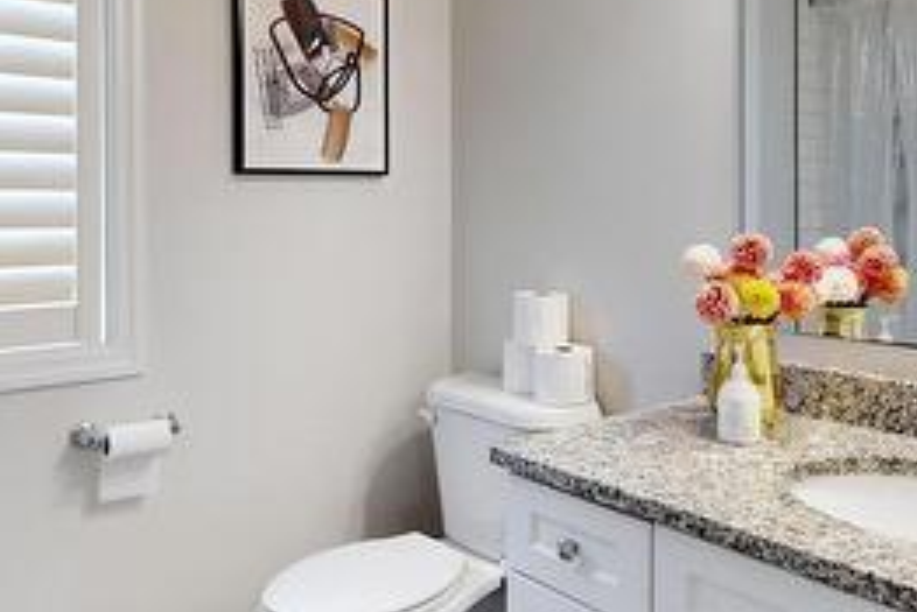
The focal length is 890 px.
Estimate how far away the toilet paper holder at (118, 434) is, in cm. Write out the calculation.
Edge pixels: (70, 443), (182, 430)
True size ≈ 23.6 cm
Size in the image = √((182 − 70)² + (443 − 430)²) = 113 px
Depth = focal length × true size ÷ size in the image = 890 × 23.6 ÷ 113 = 185.9 cm
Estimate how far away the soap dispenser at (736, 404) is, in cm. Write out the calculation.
Edge pixels: (738, 352), (741, 446)
True size ≈ 15.5 cm
Size in the image = √((741 − 738)² + (446 − 352)²) = 94 px
Depth = focal length × true size ÷ size in the image = 890 × 15.5 ÷ 94 = 146.8 cm
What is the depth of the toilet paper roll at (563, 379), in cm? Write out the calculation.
Edge pixels: (566, 343), (566, 407)
True size ≈ 14.6 cm
Size in the image = 407 − 343 = 64 px
Depth = focal length × true size ÷ size in the image = 890 × 14.6 ÷ 64 = 203.0 cm
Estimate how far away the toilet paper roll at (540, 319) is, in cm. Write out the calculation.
Edge pixels: (539, 291), (539, 350)
True size ≈ 14.0 cm
Size in the image = 350 − 291 = 59 px
Depth = focal length × true size ÷ size in the image = 890 × 14.0 ÷ 59 = 211.2 cm
